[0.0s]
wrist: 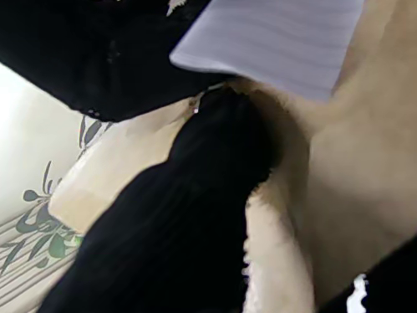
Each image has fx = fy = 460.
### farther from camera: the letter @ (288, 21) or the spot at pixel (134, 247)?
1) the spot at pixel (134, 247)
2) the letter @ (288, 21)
2

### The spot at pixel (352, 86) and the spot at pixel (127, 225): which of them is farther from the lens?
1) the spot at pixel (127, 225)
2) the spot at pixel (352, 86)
2

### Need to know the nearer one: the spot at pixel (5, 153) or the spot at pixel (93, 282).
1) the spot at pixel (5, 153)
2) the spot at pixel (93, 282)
2

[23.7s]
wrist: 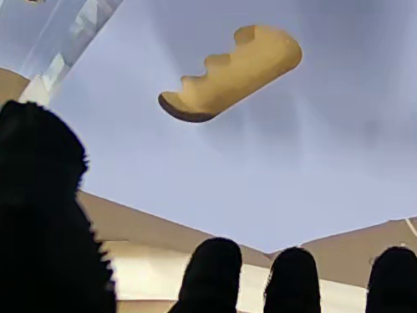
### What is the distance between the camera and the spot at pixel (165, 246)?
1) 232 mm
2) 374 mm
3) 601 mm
3

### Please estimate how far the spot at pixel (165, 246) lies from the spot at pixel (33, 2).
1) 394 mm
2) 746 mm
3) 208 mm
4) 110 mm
1

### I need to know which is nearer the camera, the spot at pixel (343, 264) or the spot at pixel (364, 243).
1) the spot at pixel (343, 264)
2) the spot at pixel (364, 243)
2

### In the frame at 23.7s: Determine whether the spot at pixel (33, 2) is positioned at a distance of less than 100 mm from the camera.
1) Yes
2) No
2

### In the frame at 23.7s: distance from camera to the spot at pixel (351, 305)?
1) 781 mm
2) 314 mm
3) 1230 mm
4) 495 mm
4

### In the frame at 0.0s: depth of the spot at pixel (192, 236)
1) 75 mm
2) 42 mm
1

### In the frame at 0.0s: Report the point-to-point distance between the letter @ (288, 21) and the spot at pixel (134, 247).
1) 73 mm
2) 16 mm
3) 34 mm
1

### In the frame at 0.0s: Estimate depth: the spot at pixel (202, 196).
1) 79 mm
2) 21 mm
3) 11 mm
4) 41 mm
1

